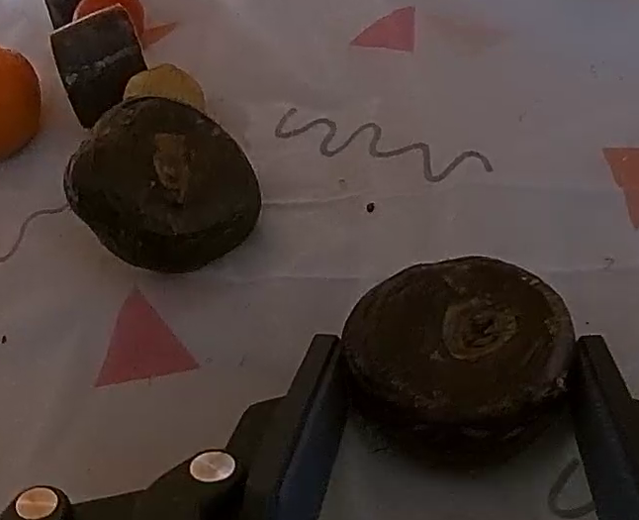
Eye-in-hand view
> the depth at point [347, 163]? (Unit: cm) Format: JSON
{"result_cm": 16.6}
> How far off is point [108, 76] from whoever took this picture? (Unit: cm) Format: JSON
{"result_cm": 17.9}
> Tell which is farther away: point [535, 301] or point [87, 376]. Format: JSON
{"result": "point [87, 376]"}
